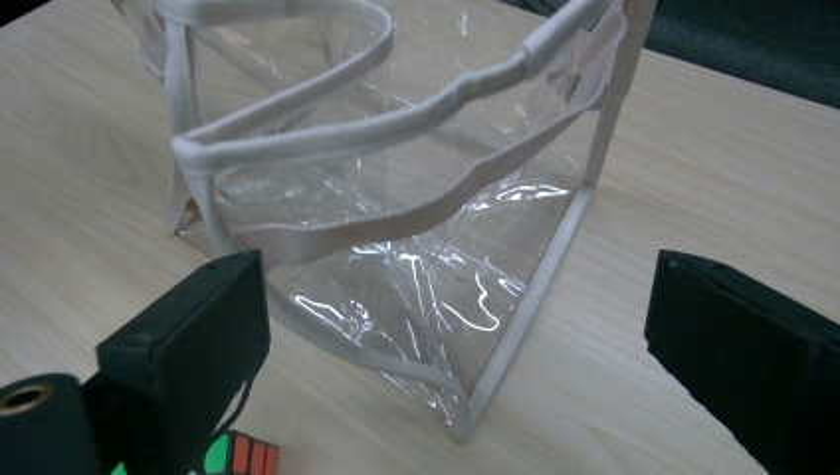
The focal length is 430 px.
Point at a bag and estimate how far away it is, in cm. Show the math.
Pixel: (387, 161)
Edges: (167, 219), (579, 219)
Apparent span = 579 - 167 = 412 px
True span ≈ 30.0 cm
Distance from the camera = focal length × true span / apparent span = 430 × 30.0 / 412 = 31.3 cm
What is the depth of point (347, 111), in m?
0.368
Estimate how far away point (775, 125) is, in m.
0.349
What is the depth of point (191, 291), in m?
0.071
